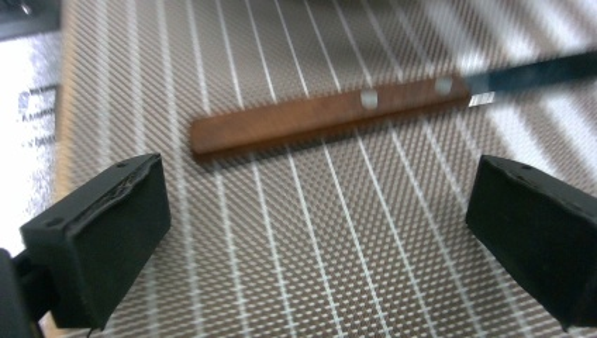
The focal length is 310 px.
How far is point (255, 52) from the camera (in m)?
0.125
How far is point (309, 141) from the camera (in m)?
0.109
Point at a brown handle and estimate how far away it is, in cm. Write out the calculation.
Pixel: (259, 128)
Opposite edges: (192, 141), (466, 88)
Apparent size = sqrt((466 - 192)^2 + (141 - 88)^2) = 279 px
Real size: about 10.1 cm
Depth = focal length * real size / apparent size = 310 * 10.1 / 279 = 11.2 cm
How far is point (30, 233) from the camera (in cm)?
5.3
